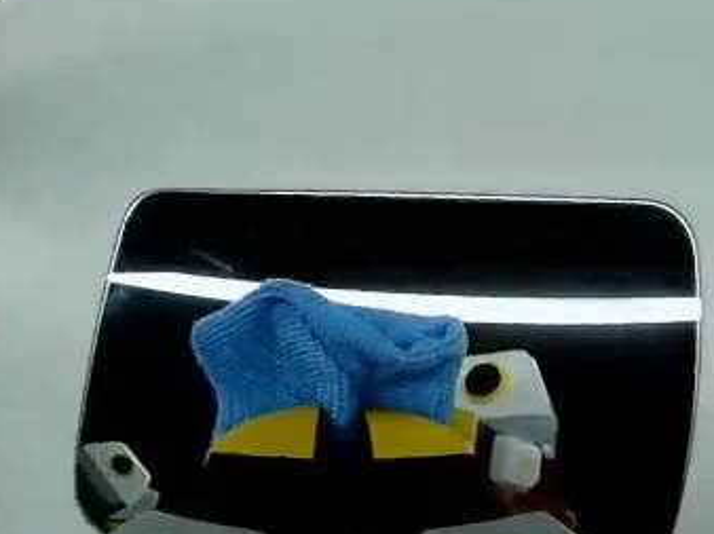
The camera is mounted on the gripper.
Could you estimate how far the point at 600,357 is from the camera in inches? Answer in a sentence. The point at 600,357 has a depth from the camera of 4.7 inches.
Tell me the distance between the blue cleaning cloth at 320,351 and the point at 138,283. In inches, please. Answer in a sentence. Measured in 3D, the distance from the blue cleaning cloth at 320,351 to the point at 138,283 is 4.3 inches.
How far off is the blue cleaning cloth at 320,351 from whoever took this picture in inches? Answer in a sentence. Measured from the camera, the blue cleaning cloth at 320,351 is 4.3 inches away.
How far off is the point at 584,359 from the point at 457,119 in inches? Answer in a sentence. Between the point at 457,119 and the point at 584,359, the distance is 3.8 inches.
How far off is the point at 584,359 from whoever took this picture in inches? Answer in a sentence. The point at 584,359 is at a depth of 4.8 inches.
Which is more close to camera, the point at 558,345 or the point at 457,119? Answer in a sentence. Comparing the point at 558,345 with the point at 457,119, the nearer to the camera is the point at 558,345.
Looking at this photo, what's the depth of the point at 693,269 in inches? Answer in a sentence. In camera coordinates, the point at 693,269 has a depth of 4.6 inches.
